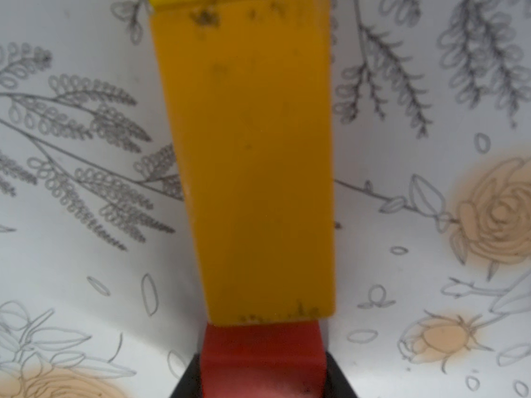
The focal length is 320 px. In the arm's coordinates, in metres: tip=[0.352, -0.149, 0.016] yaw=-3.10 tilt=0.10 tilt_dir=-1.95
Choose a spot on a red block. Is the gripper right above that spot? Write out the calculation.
Red block: at (260, 396)
Spot straight below the gripper: (257, 367)
Gap right in the image: about 0.000 m
Gap up in the image: about 0.007 m (as if seen from straight overhead; perspective puts the point's pixel below the landing spot)
Image right, in the arm's axes = (cos(yaw), sin(yaw)) = (cos(-3.10), sin(-3.10)) = (-0.999, -0.042)
Image up, in the arm's axes = (-sin(yaw), cos(yaw)) = (0.042, -0.999)
Move = gap right * image right + gap up * image up = 0.000 * (-0.999, -0.042) + 0.007 * (0.042, -0.999) = (0.000, -0.007) m
Goal = tip + move = (0.352, -0.149) + (0.000, -0.007) = (0.352, -0.156) m
Distance to move = sqrt(0.000^2 + (-0.007)^2) = 0.007 m
Lined up (within 0.02 m)? 0.007 < 0.02, so yes
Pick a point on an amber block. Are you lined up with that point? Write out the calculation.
Amber block: at (256, 161)
Spot straight below the gripper: (257, 367)
Gap right in the image: about 0.000 m
Gap up in the image: about 0.065 m
Image right, in the arm's axes = (cos(yaw), sin(yaw)) = (cos(-3.10), sin(-3.10)) = (-0.999, -0.042)
Image up, in the arm's axes = (-sin(yaw), cos(yaw)) = (0.042, -0.999)
Move = gap right * image right + gap up * image up = 0.000 * (-0.999, -0.042) + 0.065 * (0.042, -0.999) = (0.003, -0.065) m
Goal = tip + move = (0.352, -0.149) + (0.003, -0.065) = (0.355, -0.214) m
Distance to move = sqrt(0.003^2 + (-0.065)^2) = 0.065 m
Lined up (within 0.02 m)? 0.065 >= 0.02, so no
